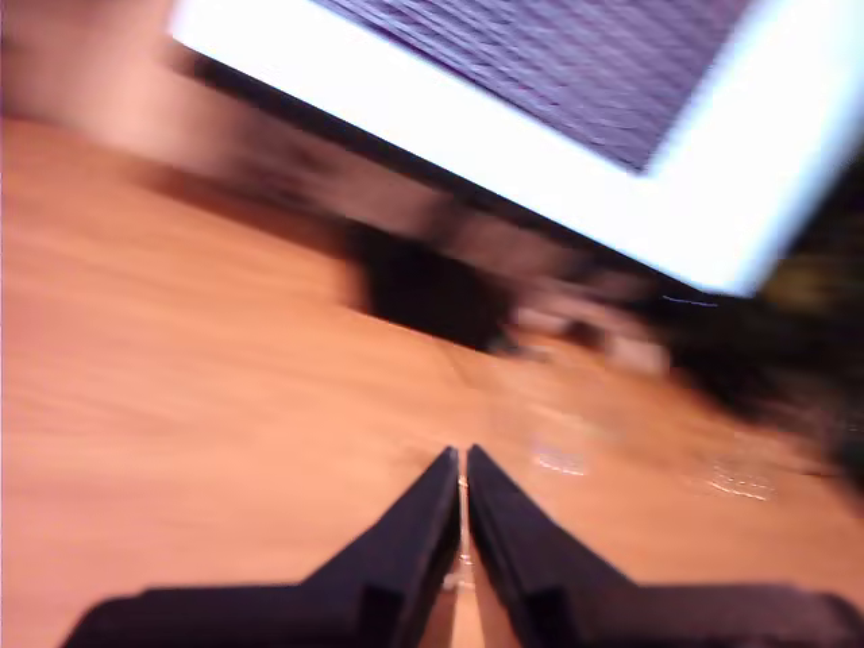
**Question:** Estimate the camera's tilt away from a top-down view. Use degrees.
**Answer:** 65°.

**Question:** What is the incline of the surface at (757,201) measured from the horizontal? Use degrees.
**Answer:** 89°.

